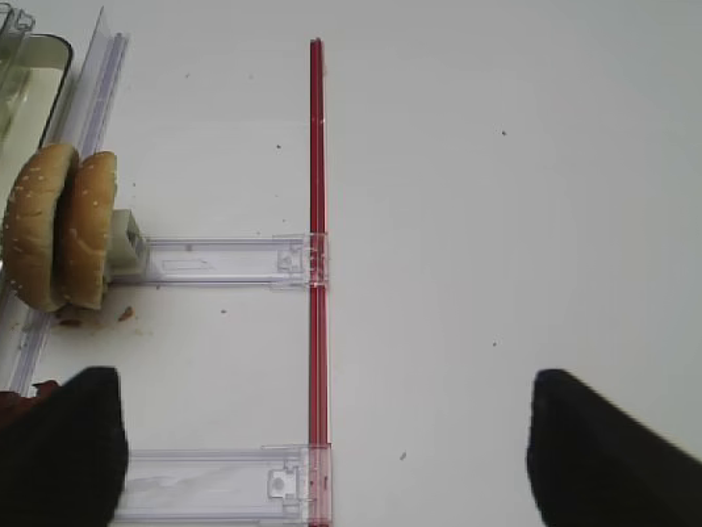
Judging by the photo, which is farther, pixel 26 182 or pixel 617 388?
pixel 617 388

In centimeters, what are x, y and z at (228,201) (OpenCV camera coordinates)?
(-8.4, -4.2, 43.3)

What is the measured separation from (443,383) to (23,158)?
12.87 inches

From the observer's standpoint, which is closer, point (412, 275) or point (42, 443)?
point (42, 443)

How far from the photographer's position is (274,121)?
1.576ft

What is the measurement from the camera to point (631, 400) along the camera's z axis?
366 mm

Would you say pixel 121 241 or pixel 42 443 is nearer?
pixel 42 443

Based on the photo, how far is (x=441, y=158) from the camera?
0.465 m

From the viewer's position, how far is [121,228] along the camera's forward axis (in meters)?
0.361

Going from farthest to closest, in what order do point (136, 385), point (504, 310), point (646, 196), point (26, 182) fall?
point (646, 196) → point (504, 310) → point (136, 385) → point (26, 182)

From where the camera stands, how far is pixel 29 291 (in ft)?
1.070

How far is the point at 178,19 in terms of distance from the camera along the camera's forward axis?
1.793 feet

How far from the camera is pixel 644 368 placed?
0.378m

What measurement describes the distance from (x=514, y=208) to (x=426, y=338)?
122 millimetres

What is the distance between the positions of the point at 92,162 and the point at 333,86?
0.224m

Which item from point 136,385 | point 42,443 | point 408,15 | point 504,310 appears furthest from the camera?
point 408,15

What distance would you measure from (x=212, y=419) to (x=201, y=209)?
0.485ft

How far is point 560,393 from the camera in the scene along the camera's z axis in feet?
0.352

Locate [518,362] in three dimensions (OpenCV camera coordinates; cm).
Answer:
(9.6, 5.6, 37.6)

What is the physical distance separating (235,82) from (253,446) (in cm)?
29.4

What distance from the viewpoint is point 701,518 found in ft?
0.242

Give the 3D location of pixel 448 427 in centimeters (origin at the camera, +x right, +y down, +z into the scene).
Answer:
(5.2, 8.8, 35.1)

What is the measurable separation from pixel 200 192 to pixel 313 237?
87mm
